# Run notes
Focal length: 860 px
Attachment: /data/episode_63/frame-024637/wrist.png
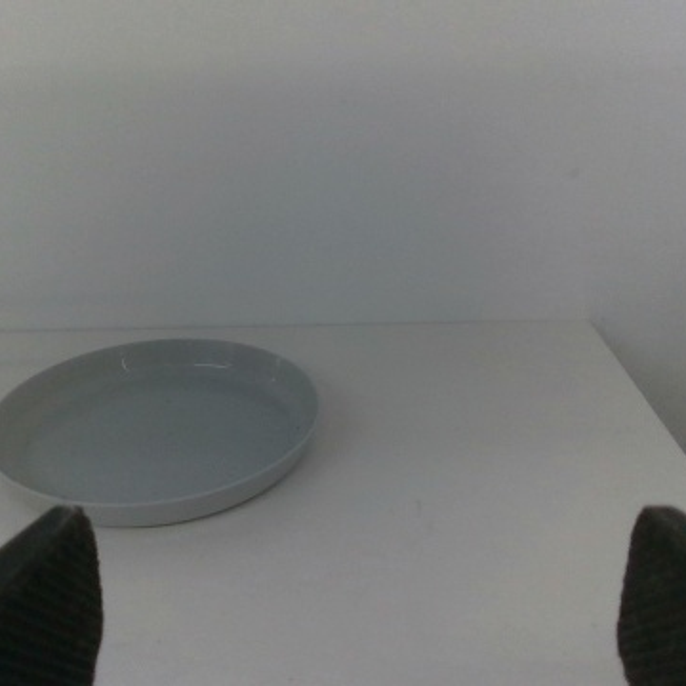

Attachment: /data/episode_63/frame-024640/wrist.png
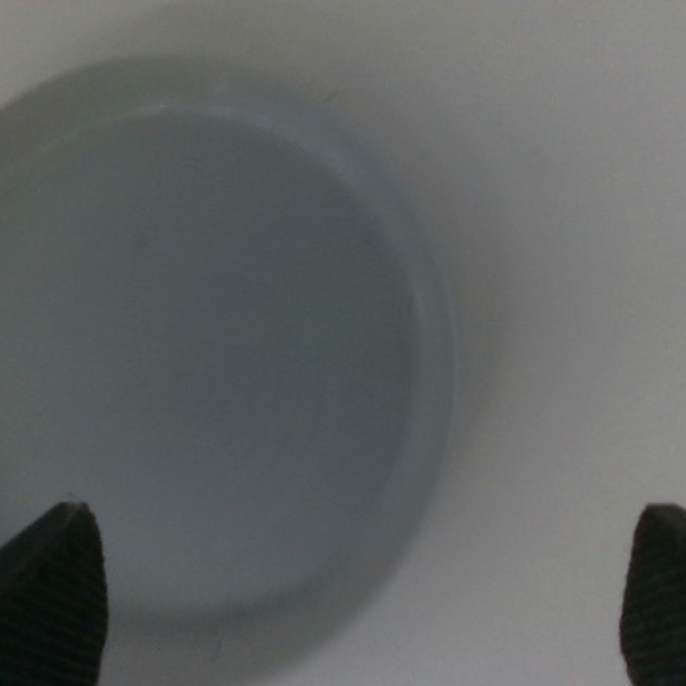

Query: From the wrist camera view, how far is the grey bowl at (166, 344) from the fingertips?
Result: I'd put it at 0.166m.
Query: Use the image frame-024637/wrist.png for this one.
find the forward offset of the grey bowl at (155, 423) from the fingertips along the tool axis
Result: 0.369m from the fingertips.
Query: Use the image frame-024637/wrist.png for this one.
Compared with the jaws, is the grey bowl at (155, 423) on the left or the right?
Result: Looks like left.
